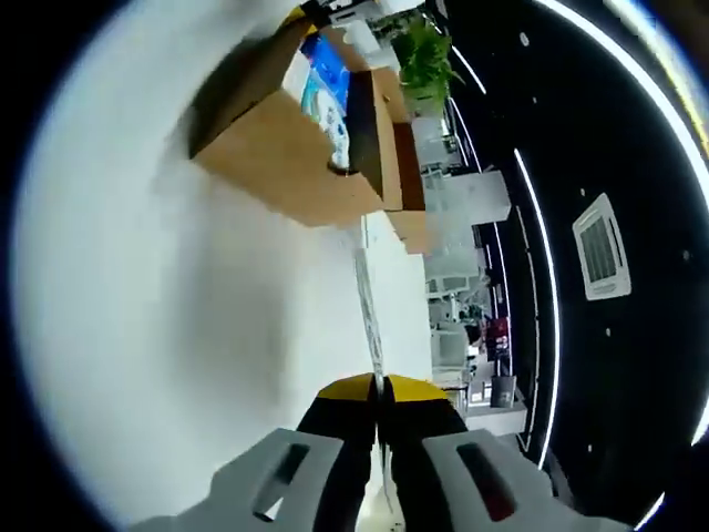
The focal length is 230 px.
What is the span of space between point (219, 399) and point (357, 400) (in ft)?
0.404

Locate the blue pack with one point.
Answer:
[330,85]

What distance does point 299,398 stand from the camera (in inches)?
8.24

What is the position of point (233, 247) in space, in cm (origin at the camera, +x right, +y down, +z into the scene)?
(-11.0, -1.8, 16.5)

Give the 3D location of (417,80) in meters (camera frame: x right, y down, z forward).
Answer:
(0.157, -0.637, 0.582)

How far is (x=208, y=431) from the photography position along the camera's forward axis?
0.107 m

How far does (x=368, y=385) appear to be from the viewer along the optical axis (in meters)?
0.095

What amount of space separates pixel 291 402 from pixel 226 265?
0.479 ft

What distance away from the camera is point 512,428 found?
325.8 centimetres

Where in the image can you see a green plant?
(427, 61)

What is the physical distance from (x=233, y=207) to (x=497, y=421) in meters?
5.126

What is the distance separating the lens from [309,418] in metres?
0.067

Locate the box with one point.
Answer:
(288, 155)

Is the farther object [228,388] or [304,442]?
[228,388]

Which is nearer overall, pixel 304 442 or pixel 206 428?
pixel 304 442

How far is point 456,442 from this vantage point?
0.052m

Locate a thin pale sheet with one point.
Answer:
[367, 288]

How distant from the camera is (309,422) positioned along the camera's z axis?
6.5 cm

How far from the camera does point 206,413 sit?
0.365ft

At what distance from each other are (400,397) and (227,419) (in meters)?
0.142

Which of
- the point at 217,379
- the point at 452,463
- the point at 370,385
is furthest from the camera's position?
the point at 217,379
